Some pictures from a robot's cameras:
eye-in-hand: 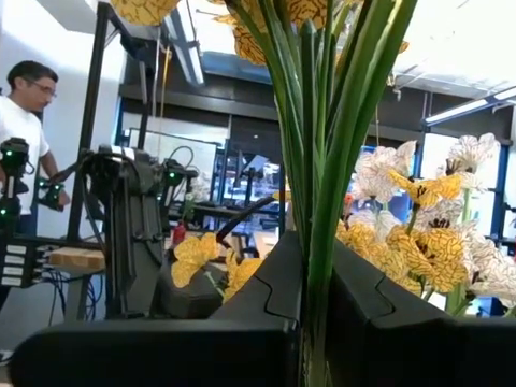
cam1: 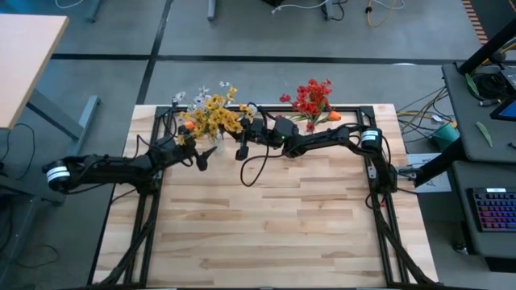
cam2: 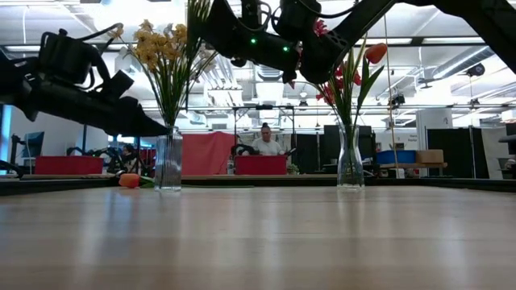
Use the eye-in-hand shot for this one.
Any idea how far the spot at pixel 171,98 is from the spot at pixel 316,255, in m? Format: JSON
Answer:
{"estimate_m": 4.71}
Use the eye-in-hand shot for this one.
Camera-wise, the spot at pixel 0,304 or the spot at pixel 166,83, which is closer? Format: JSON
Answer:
{"estimate": "spot at pixel 0,304"}
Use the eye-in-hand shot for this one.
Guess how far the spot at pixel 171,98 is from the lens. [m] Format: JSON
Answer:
{"estimate_m": 4.49}
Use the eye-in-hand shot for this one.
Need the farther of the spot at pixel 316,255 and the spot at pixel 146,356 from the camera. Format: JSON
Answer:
{"estimate": "spot at pixel 316,255"}
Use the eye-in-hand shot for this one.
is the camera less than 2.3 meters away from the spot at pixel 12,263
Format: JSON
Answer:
{"estimate": true}
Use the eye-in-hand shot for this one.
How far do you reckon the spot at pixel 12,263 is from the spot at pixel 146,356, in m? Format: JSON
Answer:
{"estimate_m": 1.75}
